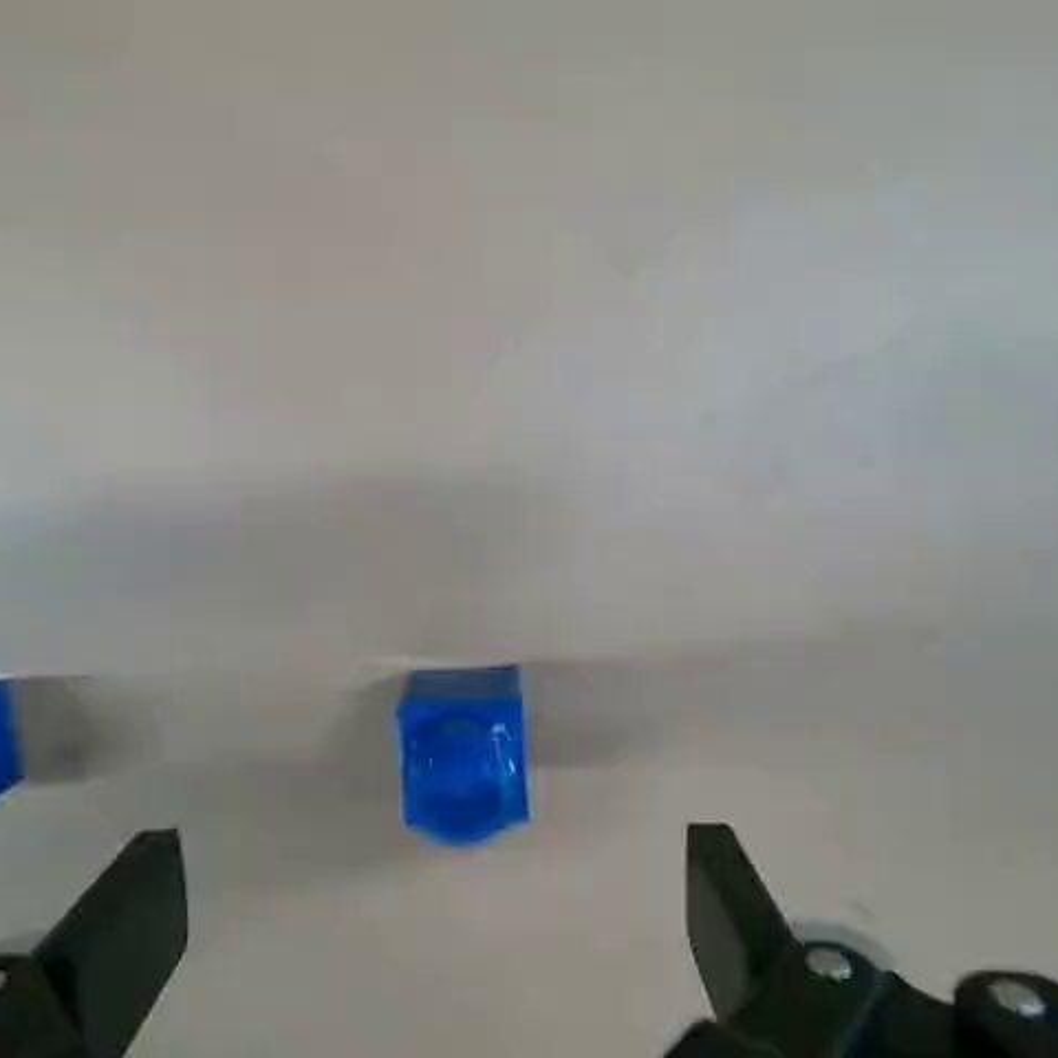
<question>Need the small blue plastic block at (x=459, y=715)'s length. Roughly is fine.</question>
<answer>Best guess, 5 cm.</answer>
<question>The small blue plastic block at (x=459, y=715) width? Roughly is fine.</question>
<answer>Just about 3 cm.</answer>
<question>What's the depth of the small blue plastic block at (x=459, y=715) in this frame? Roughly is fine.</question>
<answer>It's roughly 23 cm from the lens.</answer>
